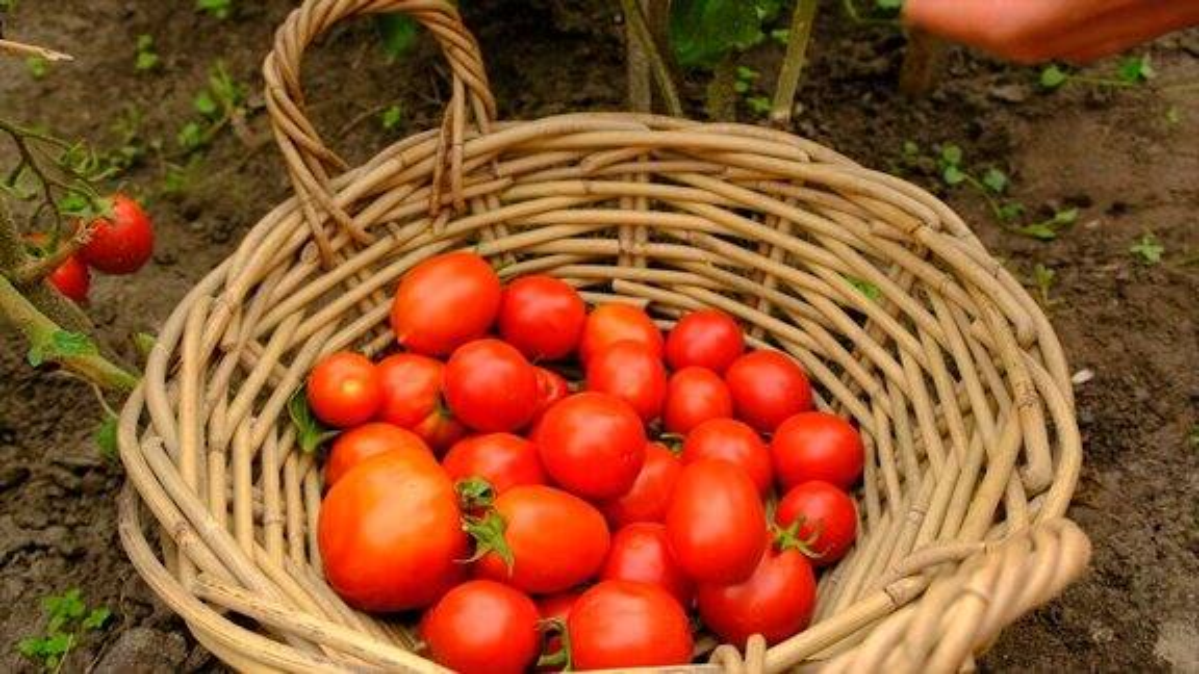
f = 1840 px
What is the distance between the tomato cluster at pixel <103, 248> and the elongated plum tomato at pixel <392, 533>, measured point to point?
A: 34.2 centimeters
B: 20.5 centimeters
B
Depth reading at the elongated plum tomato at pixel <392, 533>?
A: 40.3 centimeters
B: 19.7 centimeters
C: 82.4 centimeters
C
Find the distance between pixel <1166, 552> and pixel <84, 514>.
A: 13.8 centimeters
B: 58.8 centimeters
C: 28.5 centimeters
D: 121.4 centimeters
B
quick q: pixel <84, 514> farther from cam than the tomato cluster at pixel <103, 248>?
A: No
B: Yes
B
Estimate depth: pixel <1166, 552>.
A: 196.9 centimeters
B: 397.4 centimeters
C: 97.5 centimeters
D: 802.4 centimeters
C
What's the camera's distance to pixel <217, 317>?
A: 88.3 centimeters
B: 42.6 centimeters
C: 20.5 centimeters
A
